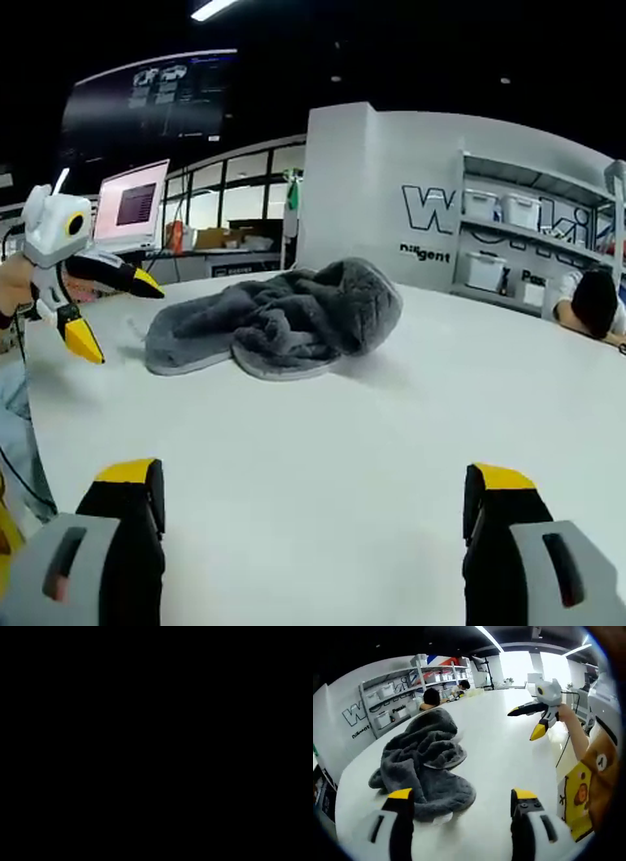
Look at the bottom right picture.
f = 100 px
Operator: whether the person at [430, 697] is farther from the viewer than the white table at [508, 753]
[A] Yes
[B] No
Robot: [A]
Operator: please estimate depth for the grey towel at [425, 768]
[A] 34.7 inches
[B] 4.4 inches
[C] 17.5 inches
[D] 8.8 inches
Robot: [D]
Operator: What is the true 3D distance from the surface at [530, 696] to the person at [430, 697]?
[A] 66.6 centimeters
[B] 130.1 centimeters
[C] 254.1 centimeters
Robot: [B]
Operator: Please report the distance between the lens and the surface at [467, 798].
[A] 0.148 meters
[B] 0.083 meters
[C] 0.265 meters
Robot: [A]
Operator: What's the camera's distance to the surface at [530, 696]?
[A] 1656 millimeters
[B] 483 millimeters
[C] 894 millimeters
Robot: [C]
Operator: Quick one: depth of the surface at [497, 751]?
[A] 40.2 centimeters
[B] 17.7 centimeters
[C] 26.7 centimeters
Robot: [C]
